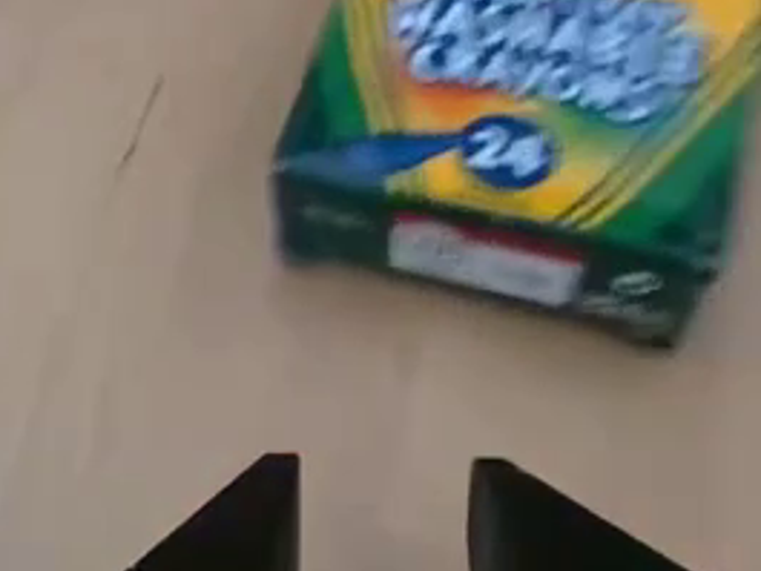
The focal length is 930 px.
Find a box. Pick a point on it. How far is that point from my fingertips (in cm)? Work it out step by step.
Where the fingertips would meet: pixel (379, 496), depth: about 11.0 cm
Box: pixel (509, 147), depth: about 14.9 cm
Ahead = object depth - fingertip depth = 14.9 - 11.0 = 3.9 cm
Right of the fingertips: about 2.5 cm
Down from the fingertips: about -4.9 cm
Total distance = sqrt(ahead^2 + right^2 + down^2) = sqrt(3.9^2 + 2.5^2 + (-4.9)^2) = 6.7 cm
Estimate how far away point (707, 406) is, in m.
0.156
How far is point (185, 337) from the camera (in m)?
0.168
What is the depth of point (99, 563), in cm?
15.1
